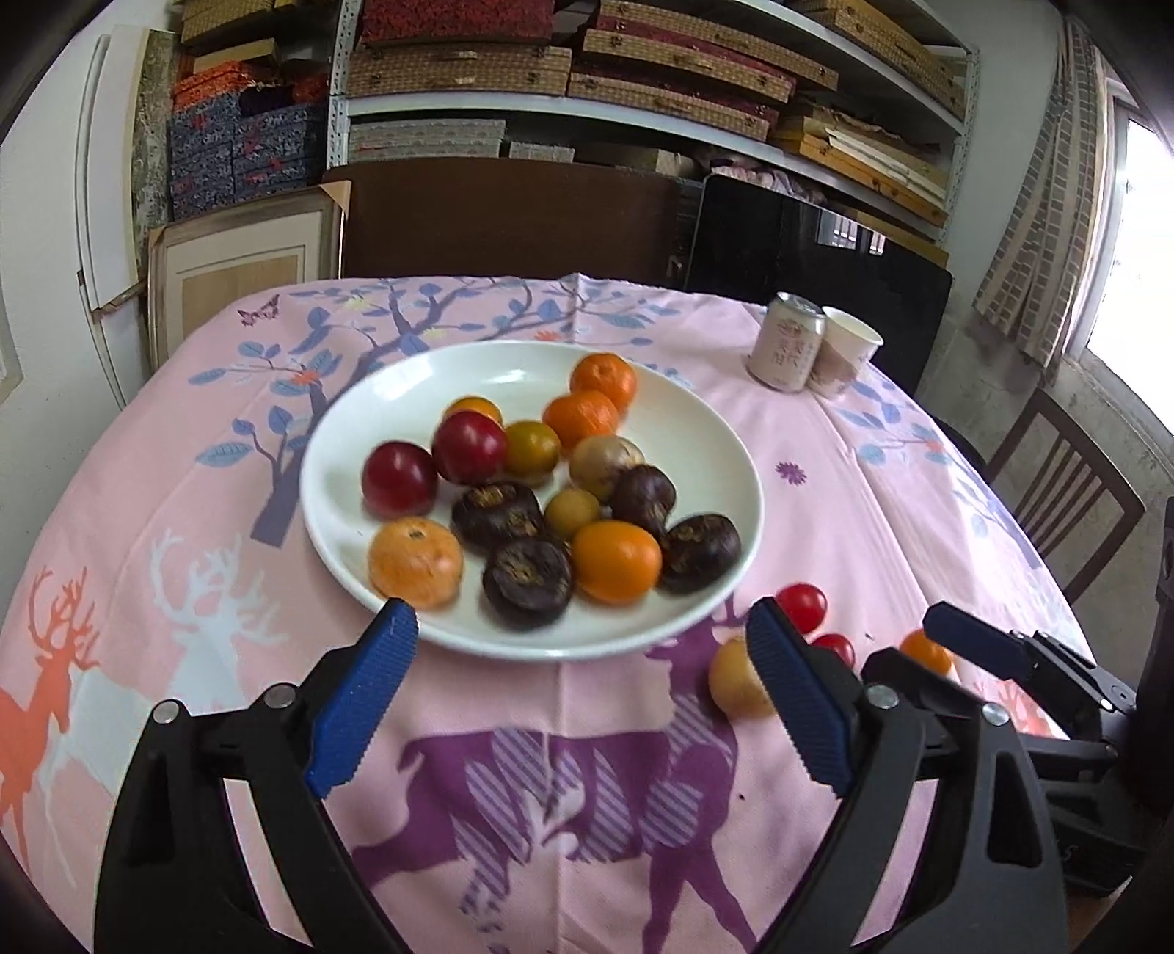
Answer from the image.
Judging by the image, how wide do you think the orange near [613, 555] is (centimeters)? 3.9 centimeters
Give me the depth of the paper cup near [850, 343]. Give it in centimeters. 37.7 centimeters
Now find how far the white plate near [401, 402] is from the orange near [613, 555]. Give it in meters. 0.182 meters
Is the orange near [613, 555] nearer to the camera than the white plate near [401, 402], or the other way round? the orange
